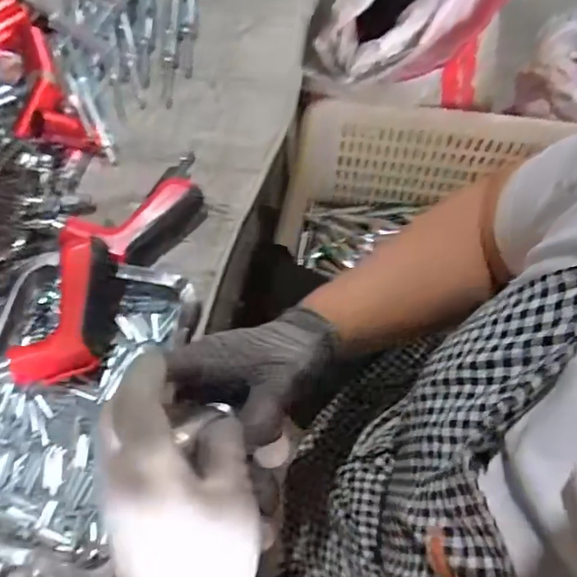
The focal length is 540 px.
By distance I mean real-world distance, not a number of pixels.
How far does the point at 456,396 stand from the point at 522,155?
0.824 meters

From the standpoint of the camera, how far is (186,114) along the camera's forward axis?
58.2 cm

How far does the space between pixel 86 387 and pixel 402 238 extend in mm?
286

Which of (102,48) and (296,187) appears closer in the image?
(102,48)

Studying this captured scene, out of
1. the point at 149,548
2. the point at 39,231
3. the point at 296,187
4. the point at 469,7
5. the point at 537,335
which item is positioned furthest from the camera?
the point at 296,187

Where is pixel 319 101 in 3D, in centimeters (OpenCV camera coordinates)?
(4.7, -31.2, 98.0)

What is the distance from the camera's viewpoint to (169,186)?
0.518 metres

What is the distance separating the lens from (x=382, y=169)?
114.1 cm

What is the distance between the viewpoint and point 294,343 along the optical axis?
1.171 ft

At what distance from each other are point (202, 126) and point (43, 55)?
0.193 m

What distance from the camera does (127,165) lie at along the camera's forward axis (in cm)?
56.3

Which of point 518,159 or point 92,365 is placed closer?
point 92,365

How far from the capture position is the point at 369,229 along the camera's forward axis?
117.1cm

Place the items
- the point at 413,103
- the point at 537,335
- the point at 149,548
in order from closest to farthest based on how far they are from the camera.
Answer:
the point at 149,548
the point at 537,335
the point at 413,103

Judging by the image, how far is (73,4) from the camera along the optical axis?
661mm

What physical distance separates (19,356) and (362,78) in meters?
0.649

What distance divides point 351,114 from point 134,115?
514 millimetres

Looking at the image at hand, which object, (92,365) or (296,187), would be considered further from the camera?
(296,187)

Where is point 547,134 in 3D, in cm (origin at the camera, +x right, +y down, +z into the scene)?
(41.8, -24.4, 98.2)

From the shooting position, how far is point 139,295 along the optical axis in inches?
18.78

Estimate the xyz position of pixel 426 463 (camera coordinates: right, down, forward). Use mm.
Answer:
(82, 106, 322)

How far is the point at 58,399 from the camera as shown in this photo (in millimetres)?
439

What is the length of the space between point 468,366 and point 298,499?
319 millimetres
